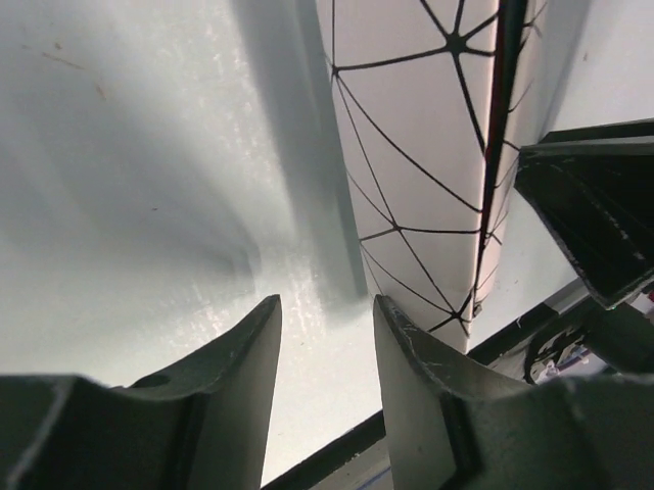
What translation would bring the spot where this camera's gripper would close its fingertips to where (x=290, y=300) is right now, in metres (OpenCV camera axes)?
(-0.015, 0.005, 0.021)

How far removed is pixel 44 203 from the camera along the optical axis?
102 mm

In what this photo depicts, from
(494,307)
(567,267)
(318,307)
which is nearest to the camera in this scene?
(318,307)

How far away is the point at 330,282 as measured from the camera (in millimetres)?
178

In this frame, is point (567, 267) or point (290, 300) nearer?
point (290, 300)

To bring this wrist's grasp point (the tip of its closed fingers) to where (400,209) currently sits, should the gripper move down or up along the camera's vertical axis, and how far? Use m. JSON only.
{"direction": "up", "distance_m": 0.030}

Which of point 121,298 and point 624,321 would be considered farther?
point 624,321

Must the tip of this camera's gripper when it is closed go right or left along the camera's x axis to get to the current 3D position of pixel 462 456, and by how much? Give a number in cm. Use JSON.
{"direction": "right", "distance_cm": 2.1}

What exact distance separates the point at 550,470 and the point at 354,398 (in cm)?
22.9

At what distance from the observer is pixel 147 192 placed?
114 mm

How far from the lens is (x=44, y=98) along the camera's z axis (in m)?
0.09

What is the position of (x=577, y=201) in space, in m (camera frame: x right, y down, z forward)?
(0.101, -0.019, 0.162)

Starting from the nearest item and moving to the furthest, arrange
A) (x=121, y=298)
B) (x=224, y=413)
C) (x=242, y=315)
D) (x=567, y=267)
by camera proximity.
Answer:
1. (x=224, y=413)
2. (x=121, y=298)
3. (x=242, y=315)
4. (x=567, y=267)

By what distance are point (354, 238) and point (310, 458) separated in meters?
0.18

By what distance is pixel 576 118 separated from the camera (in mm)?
213

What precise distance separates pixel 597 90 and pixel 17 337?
27.4 cm

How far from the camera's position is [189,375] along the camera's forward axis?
7.7 centimetres

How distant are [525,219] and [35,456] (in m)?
0.26

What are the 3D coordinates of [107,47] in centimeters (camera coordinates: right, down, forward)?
(-5.2, -4.7, 9.2)

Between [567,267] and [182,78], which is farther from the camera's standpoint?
[567,267]

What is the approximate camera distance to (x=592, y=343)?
16.28 inches

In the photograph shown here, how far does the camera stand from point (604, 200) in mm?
153

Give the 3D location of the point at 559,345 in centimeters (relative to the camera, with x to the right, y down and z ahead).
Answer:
(23.0, 9.8, 39.8)

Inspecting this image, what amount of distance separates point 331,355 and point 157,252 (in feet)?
0.38

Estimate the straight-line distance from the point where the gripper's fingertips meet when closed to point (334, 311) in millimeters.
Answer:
44

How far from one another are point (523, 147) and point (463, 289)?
0.08 metres

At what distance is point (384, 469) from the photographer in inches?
13.32
